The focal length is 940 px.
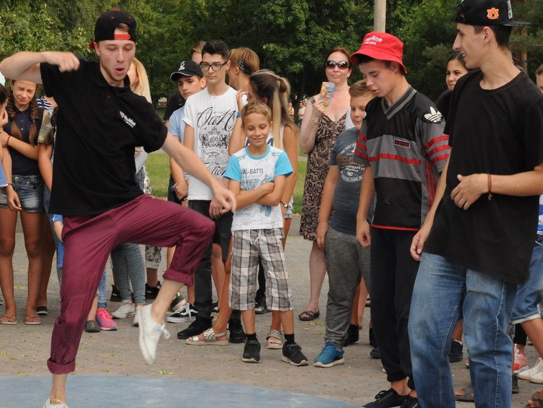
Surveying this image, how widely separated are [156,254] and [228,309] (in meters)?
2.05

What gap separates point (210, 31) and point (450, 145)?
63499 mm

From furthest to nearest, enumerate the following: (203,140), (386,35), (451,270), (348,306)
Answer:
(203,140) → (348,306) → (386,35) → (451,270)

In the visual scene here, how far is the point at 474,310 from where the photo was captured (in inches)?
177

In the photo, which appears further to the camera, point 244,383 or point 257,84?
point 257,84

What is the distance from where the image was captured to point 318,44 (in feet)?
192

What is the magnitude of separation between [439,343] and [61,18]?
42.4 m

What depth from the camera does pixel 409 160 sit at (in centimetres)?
571

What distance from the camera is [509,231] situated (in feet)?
14.6

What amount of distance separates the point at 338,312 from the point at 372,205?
85 cm

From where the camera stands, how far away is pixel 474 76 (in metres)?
4.67

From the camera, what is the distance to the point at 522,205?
4.49 meters

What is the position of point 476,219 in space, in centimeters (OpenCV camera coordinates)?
(98, 7, 447)

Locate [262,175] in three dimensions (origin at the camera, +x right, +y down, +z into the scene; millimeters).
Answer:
(-70, -227, 7418)

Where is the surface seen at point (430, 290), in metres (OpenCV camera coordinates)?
(0.78, 0.42, 4.60)

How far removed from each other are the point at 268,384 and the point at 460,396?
1.33 meters

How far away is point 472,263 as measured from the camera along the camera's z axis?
175 inches

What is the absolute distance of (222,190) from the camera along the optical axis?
528cm

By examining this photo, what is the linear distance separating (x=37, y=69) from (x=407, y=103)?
7.19ft

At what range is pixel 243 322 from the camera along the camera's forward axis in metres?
7.41

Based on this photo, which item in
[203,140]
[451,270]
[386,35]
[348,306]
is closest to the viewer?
[451,270]

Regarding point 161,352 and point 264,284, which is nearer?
point 161,352
